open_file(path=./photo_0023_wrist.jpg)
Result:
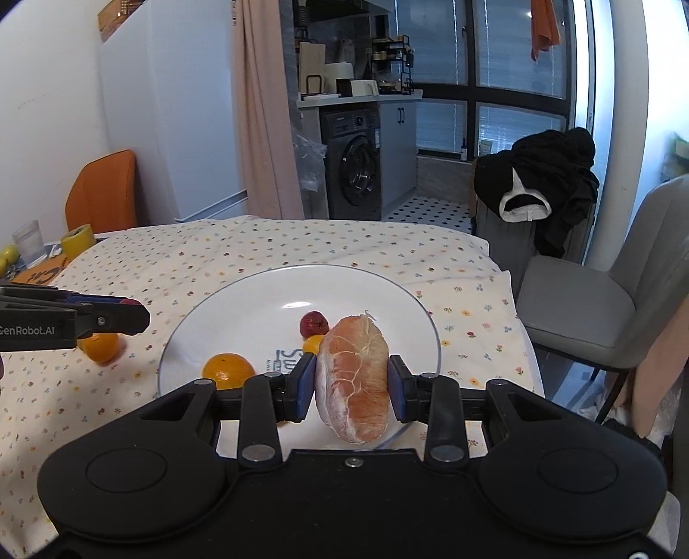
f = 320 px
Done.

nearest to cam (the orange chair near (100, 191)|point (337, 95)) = orange chair near (100, 191)
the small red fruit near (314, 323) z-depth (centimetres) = 25.6
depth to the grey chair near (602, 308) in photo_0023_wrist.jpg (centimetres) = 71.8
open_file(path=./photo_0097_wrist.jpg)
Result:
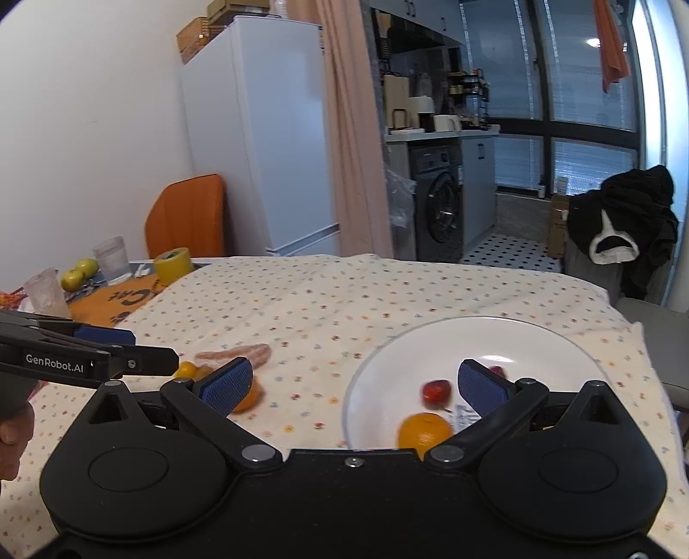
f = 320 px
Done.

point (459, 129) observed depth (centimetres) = 177.4
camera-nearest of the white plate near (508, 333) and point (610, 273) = white plate near (508, 333)
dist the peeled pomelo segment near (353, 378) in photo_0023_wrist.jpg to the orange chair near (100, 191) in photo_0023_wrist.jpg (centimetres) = 135.5
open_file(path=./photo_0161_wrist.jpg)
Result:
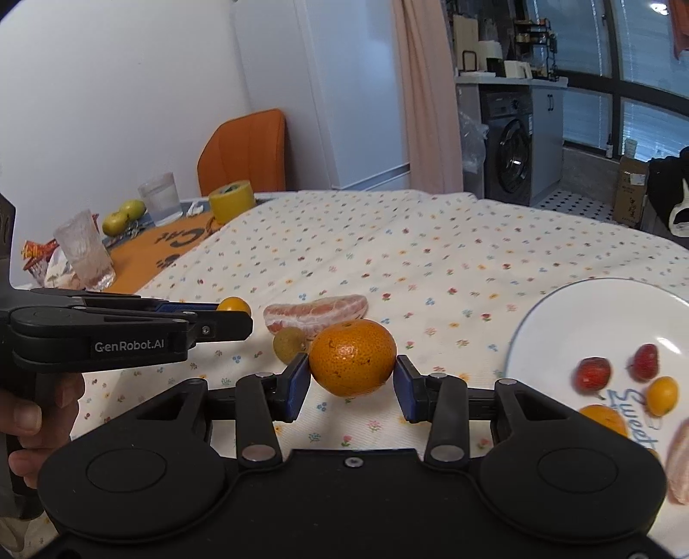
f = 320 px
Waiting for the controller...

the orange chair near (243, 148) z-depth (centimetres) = 106.8
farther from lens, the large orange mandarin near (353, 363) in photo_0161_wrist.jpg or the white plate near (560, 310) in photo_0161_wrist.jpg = white plate
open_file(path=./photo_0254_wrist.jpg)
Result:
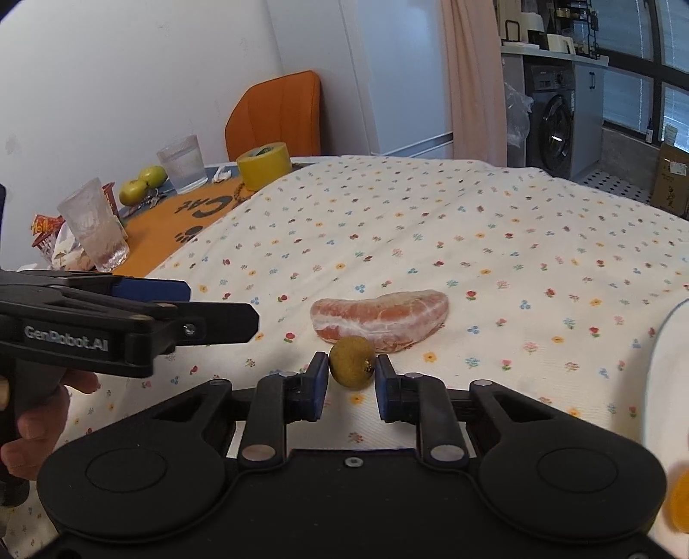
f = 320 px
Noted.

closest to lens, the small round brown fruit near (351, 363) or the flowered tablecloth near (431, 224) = small round brown fruit
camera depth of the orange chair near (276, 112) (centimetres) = 97.1
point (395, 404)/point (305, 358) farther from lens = point (305, 358)
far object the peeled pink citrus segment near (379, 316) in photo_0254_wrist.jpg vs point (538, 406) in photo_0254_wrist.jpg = peeled pink citrus segment near (379, 316) in photo_0254_wrist.jpg
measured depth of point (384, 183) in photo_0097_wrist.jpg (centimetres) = 129.8
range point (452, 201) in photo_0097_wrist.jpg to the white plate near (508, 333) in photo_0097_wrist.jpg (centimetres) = 179.5
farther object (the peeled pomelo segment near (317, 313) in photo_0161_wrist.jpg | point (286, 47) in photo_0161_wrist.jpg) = point (286, 47) in photo_0161_wrist.jpg
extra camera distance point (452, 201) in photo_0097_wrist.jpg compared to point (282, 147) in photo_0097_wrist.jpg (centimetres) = 88.8
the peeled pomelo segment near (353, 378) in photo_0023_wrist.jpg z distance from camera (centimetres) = 11.9
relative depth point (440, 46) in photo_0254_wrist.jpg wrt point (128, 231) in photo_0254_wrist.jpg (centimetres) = 32.5
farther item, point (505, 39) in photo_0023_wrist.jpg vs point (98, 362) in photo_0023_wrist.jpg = point (505, 39) in photo_0023_wrist.jpg
